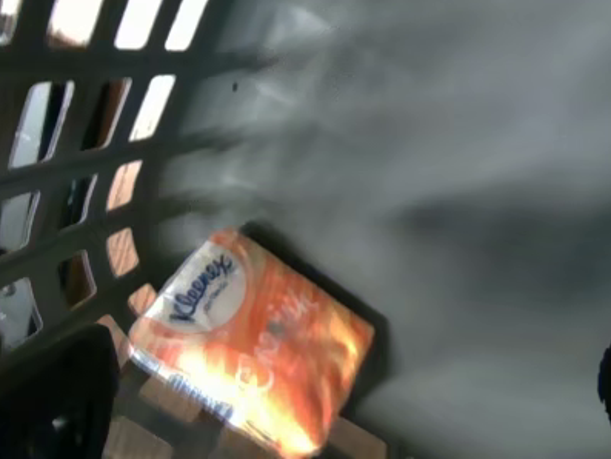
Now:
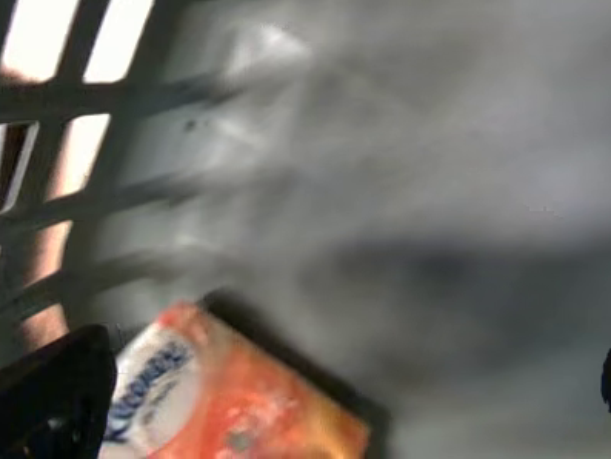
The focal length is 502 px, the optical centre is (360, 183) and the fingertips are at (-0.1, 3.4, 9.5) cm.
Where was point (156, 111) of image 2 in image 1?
[210, 74]
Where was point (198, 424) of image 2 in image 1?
[245, 313]
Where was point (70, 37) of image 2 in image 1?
[156, 16]
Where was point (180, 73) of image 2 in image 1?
[231, 44]
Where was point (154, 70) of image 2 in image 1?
[211, 41]
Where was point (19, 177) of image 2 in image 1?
[115, 122]
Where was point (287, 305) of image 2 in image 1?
[308, 235]
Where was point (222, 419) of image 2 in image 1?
[263, 311]
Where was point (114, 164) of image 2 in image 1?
[178, 115]
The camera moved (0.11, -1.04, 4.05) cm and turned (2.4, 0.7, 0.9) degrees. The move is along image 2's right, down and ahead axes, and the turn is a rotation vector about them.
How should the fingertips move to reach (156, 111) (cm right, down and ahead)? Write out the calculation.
In image 1: (210, 74)
Lens distortion: small
With the camera's turn undone = (210, 74) rotated by (-2.4, -0.7, -0.9) degrees = (203, 98)
Shift in x = 203 - 156 = 47 px
Pixels from centre = 203 - 360 = -157 px
Depth = (focal length · move right - pixels from centre · move ahead) / shift = (502 · 0.11 - (-157) · 4.05) / 47 = (55.22 - (-635.85)) / 47 = 691.07 / 47 = 14.7 cm
Right of the camera = (x - centre x) · depth / focal length = (156 - 360) · 14.7 / 502 = -6.0 cm
Down from the camera = (y - centre y) · depth / focal length = (111 - 183) · 14.7 / 502 = -2.1 cm
Offset = (right, down, depth) - fingertips = (-6.0, -2.1, 14.7) - (-0.1, 3.4, 9.5) = (-5.9, -5.5, 5.2) cm
Would the fingertips close on that exact spot? no
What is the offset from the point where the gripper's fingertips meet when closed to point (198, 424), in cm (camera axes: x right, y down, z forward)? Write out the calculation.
In image 1: (245, 313)
Lens distortion: small
With the camera's turn undone = (245, 313) rotated by (-2.4, -0.7, -0.9) degrees = (239, 338)
Shift in y = 338 - 424 = -86 px
Pixels from centre = 338 - 183 = 155 px
Depth = (focal length · move down - pixels from centre · move ahead) / shift = (502 · (-1.04) - 155 · 4.05) / (-86) = (-522.08 - 627.75) / (-86) = -1149.83 / (-86) = 13.4 cm
Right of the camera = (x - centre x) · depth / focal length = (198 - 360) · 13.4 / 502 = -4.3 cm
Down from the camera = (y - centre y) · depth / focal length = (424 - 183) · 13.4 / 502 = 6.4 cm
Offset = (right, down, depth) - fingertips = (-4.3, 6.4, 13.4) - (-0.1, 3.4, 9.5) = (-4.2, 3.0, 3.9) cm
Would the fingertips close on that exact spot? no
